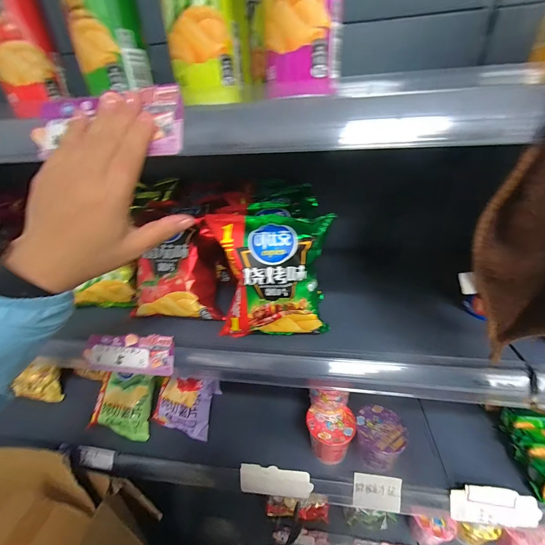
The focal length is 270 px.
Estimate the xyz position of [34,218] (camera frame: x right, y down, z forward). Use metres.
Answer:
(-0.185, -0.042, 0.210)

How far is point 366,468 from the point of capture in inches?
21.68

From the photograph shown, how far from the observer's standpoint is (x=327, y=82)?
23.7 cm

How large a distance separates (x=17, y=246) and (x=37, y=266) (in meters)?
0.021

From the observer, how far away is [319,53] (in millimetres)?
219

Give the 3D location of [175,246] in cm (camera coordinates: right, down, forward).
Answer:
(-15.3, -4.1, 42.8)

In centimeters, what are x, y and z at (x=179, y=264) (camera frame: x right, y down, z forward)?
(-14.4, -1.3, 42.2)

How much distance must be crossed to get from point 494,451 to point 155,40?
947 mm

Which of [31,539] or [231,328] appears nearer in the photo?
[231,328]

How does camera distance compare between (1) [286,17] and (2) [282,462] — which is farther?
(2) [282,462]

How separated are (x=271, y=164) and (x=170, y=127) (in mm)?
344

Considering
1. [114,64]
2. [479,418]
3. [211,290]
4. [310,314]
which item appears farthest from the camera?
[479,418]

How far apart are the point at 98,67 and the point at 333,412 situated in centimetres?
64.3

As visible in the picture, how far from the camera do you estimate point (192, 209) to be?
1.722 ft

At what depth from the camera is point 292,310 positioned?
0.363 m

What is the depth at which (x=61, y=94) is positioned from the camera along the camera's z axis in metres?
0.322

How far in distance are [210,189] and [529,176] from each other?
19.32 inches

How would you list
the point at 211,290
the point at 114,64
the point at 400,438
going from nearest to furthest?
the point at 114,64
the point at 211,290
the point at 400,438

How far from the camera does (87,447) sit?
64.1cm

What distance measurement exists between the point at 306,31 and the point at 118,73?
7.17 inches

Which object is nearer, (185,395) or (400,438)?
(400,438)

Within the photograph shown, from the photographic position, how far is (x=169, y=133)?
0.778 feet

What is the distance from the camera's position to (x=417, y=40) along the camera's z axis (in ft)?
1.571
